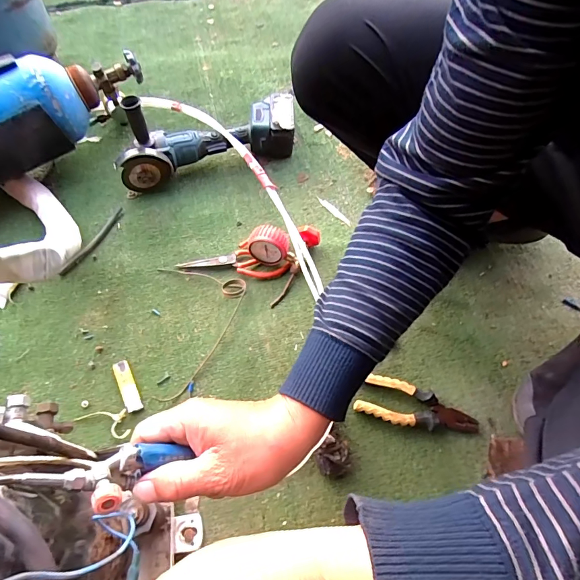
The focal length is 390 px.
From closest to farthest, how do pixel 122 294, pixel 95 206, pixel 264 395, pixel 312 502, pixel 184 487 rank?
pixel 184 487
pixel 312 502
pixel 264 395
pixel 122 294
pixel 95 206

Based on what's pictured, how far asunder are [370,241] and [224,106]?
71.7 centimetres

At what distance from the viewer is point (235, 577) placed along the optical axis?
159mm

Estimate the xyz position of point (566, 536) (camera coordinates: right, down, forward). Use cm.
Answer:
(11.6, 10.5, 17.1)

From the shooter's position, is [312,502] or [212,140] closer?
[312,502]

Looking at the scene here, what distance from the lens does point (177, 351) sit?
607mm

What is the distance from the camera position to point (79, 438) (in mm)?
544

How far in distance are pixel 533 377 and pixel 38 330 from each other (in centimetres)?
77.0

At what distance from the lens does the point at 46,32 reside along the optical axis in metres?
0.923

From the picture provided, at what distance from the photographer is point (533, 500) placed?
0.621 ft

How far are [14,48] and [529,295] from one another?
4.004ft

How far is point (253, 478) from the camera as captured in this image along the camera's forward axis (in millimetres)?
275

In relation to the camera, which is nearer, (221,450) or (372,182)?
(221,450)

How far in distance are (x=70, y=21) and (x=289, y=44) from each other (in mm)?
676

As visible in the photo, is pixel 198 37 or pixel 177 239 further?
pixel 198 37

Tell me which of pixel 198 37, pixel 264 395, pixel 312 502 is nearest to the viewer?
pixel 312 502

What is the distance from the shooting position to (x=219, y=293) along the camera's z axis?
654 millimetres

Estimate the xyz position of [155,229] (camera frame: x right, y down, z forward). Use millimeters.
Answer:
(-253, -113, 708)

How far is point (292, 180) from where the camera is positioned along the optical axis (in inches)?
32.16

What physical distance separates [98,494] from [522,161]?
37.5 centimetres

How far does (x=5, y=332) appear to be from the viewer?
24.13 inches

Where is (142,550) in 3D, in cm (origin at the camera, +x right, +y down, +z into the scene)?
(-18.3, 32.3, 46.2)

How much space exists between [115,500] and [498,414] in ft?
1.729
